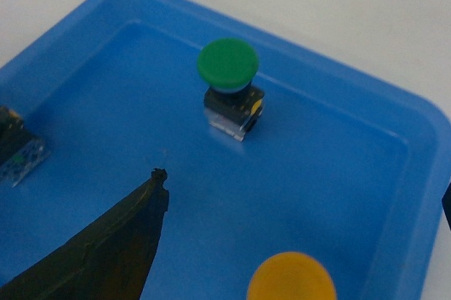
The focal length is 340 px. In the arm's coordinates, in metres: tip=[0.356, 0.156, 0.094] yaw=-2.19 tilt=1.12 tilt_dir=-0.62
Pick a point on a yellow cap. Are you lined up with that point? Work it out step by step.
Yellow cap: pixel (292, 283)
Where the gripper would land if lowered vertically: (283, 269)
Error right in the picture ~ 0.001 m
Error up in the picture ~ -0.017 m
Picture right, in the arm's axes = (cos(yaw), sin(yaw)) = (cos(-2.19), sin(-2.19)) = (-0.580, -0.814)
Picture up, in the arm's axes = (-sin(yaw), cos(yaw)) = (0.814, -0.580)
Move = error right * picture right + error up * picture up = 0.001 * (-0.580, -0.814) + (-0.017) * (0.814, -0.580) = (-0.014, 0.009) m
Goal = tip + move = (0.356, 0.156) + (-0.014, 0.009) = (0.342, 0.165) m
Distance to move = sqrt((-0.014)**2 + 0.009**2) = 0.017 m
Lined up (within 0.02 m)? 0.017 < 0.02, so yes
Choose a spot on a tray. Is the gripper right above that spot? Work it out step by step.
Tray: pixel (338, 155)
Where the gripper would land if lowered vertically: (283, 269)
Error right in the picture ~ 0.042 m
Error up in the picture ~ 0.082 m
Picture right, in the arm's axes = (cos(yaw), sin(yaw)) = (cos(-2.19), sin(-2.19)) = (-0.580, -0.814)
Picture up, in the arm's axes = (-sin(yaw), cos(yaw)) = (0.814, -0.580)
Move = error right * picture right + error up * picture up = 0.042 * (-0.580, -0.814) + 0.082 * (0.814, -0.580) = (0.042, -0.082) m
Goal = tip + move = (0.356, 0.156) + (0.042, -0.082) = (0.398, 0.074) m
Distance to move = sqrt(0.042**2 + (-0.082)**2) = 0.092 m
Lined up (within 0.02 m)? 0.092 >= 0.02, so no
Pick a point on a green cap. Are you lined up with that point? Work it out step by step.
Green cap: pixel (226, 62)
Where the gripper would land if lowered vertically: (283, 269)
Error right in the picture ~ -0.039 m
Error up in the picture ~ 0.106 m
Picture right, in the arm's axes = (cos(yaw), sin(yaw)) = (cos(-2.19), sin(-2.19)) = (-0.580, -0.814)
Picture up, in the arm's axes = (-sin(yaw), cos(yaw)) = (0.814, -0.580)
Move = error right * picture right + error up * picture up = -0.039 * (-0.580, -0.814) + 0.106 * (0.814, -0.580) = (0.109, -0.030) m
Goal = tip + move = (0.356, 0.156) + (0.109, -0.030) = (0.465, 0.126) m
Distance to move = sqrt(0.109**2 + (-0.030)**2) = 0.113 m
Lined up (within 0.02 m)? 0.113 >= 0.02, so no
